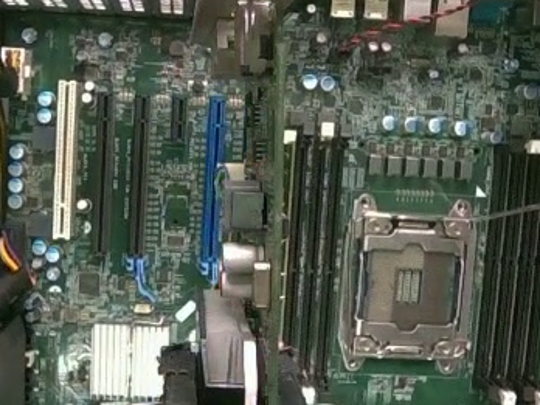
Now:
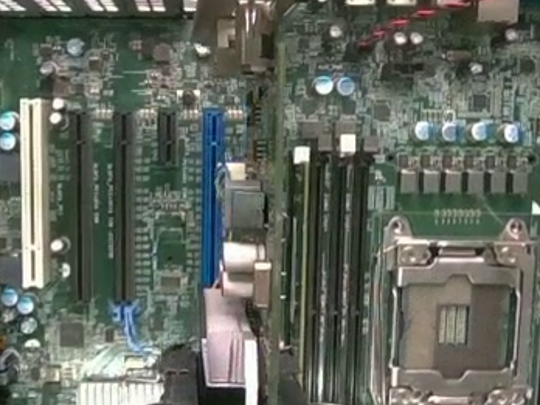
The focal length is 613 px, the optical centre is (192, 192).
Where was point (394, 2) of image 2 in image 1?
[370, 16]
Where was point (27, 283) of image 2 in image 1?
[56, 235]
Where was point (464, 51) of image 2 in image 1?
[425, 60]
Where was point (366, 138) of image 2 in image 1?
[343, 126]
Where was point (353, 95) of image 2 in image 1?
[333, 91]
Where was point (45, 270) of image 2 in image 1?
[71, 225]
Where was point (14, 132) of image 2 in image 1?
[51, 108]
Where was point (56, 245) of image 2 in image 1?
[81, 205]
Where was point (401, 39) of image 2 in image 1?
[374, 47]
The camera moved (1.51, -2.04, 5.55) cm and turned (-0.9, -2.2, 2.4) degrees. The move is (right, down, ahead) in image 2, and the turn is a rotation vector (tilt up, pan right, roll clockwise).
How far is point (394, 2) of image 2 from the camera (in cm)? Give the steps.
Match in image 1: (370, 16)
Lens distortion: small
With the camera's turn undone = (370, 16) rotated by (0.9, 2.2, -2.4) degrees = (389, -5)
Parallax in y = -5 - 2 = -7 px, too small to triangulate
Depth ~ 26.1 cm
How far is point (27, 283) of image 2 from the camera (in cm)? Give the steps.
Match in image 1: (56, 235)
Lens distortion: small
With the camera's turn undone = (56, 235) rotated by (0.9, 2.2, -2.4) degrees = (82, 230)
Parallax in x = 82 - 27 = 55 px
Pixels from centre = 82 - 192 = -110 px
Depth = (focal length * move right - pixels from centre * move ahead) / parallax = (613 * 1.51 - (-110) * 5.55) / 55 = (925.63 - (-610.5)) / 55 = 1536.13 / 55 = 27.9 cm
